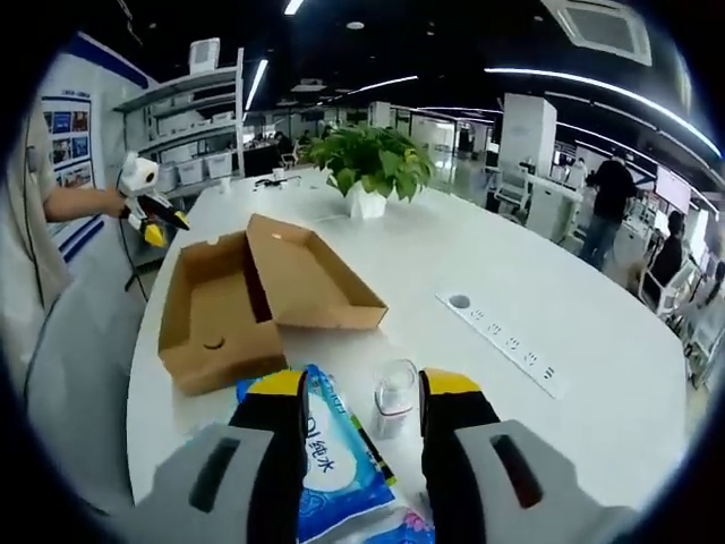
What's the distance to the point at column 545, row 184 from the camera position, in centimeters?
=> 215.4 centimeters
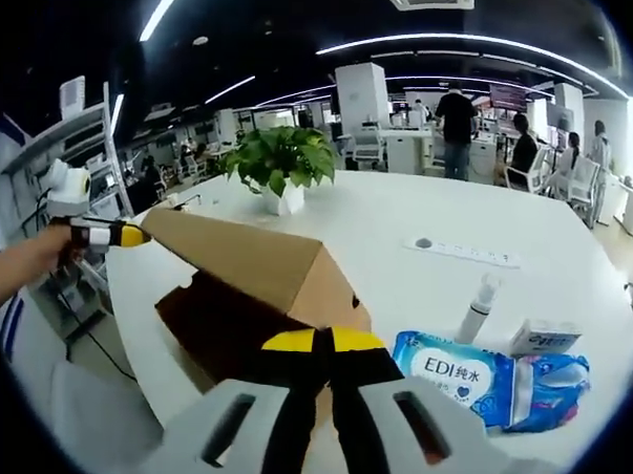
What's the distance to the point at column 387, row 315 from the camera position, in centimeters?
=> 32.6 centimeters
